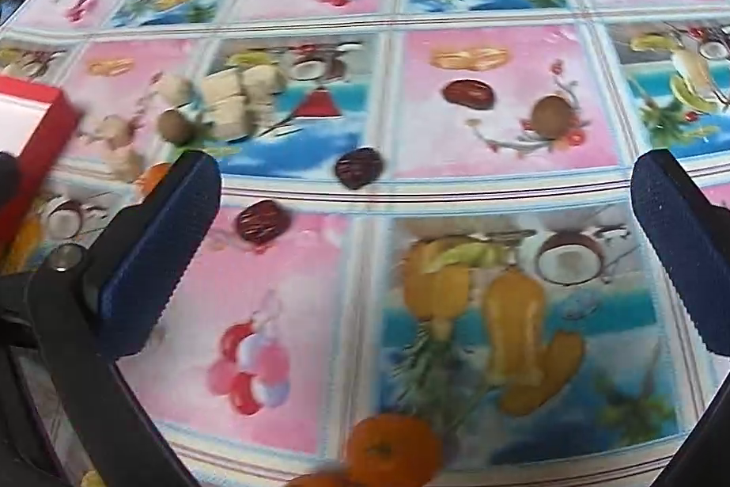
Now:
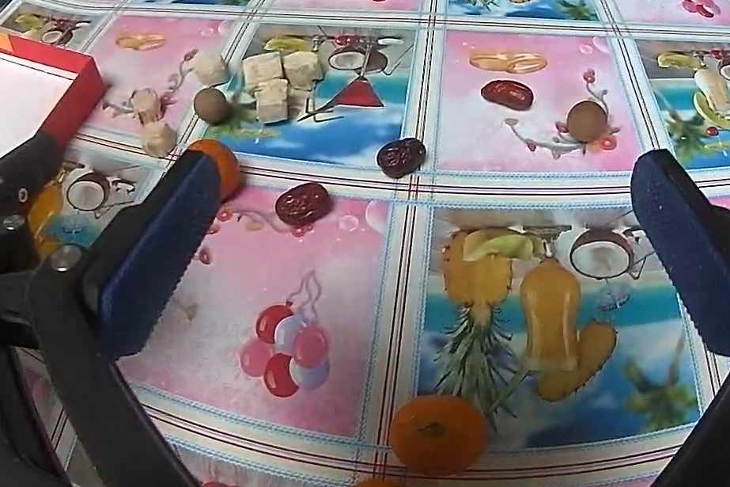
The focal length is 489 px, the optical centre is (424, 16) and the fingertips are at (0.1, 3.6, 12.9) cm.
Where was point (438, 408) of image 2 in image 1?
[383, 428]
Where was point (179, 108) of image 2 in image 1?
[146, 131]
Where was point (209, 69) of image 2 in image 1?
[173, 90]
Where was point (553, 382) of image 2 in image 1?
[517, 397]
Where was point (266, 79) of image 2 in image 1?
[224, 97]
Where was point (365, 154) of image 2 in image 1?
[323, 167]
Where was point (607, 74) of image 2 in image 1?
[575, 63]
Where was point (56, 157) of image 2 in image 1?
[32, 188]
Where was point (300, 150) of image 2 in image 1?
[259, 166]
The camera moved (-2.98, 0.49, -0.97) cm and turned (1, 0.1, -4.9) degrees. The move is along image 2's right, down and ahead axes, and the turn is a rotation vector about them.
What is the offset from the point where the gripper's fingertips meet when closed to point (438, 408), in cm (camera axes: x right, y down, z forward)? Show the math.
In image 1: (383, 428)
Lens distortion: too large to triangulate
Depth ≈ 13.0 cm
Right of the camera ≈ 0.5 cm
Down from the camera ≈ 13.7 cm
Offset = (right, down, depth) - fingertips = (0.5, 13.7, 13.0) - (0.1, 3.6, 12.9) = (0.4, 10.1, 0.1) cm
If I closed now, would that point be between the fingertips? no
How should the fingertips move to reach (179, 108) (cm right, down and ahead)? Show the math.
In image 1: (146, 131)
Lens distortion: too large to triangulate
Depth ≈ 28.9 cm
Right of the camera ≈ -16.2 cm
Down from the camera ≈ 6.0 cm
Offset = (right, down, depth) - fingertips = (-16.2, 6.0, 28.9) - (0.1, 3.6, 12.9) = (-16.3, 2.4, 16.0) cm
If I closed now, would that point be between the fingertips? no
